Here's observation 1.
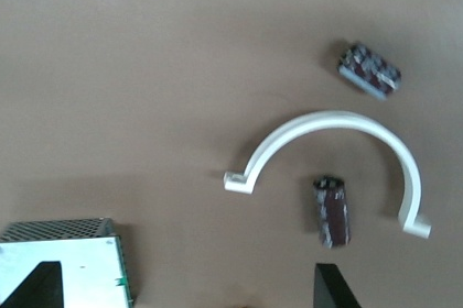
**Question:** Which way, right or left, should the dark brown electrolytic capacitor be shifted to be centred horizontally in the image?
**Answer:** left

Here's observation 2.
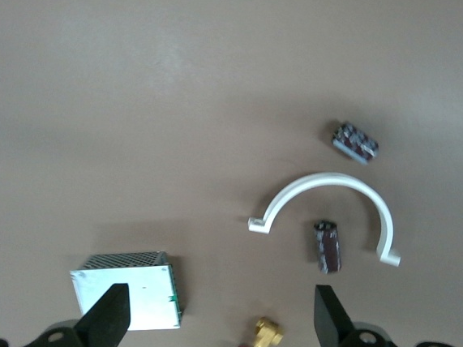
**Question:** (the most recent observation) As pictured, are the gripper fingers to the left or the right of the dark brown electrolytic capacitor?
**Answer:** left

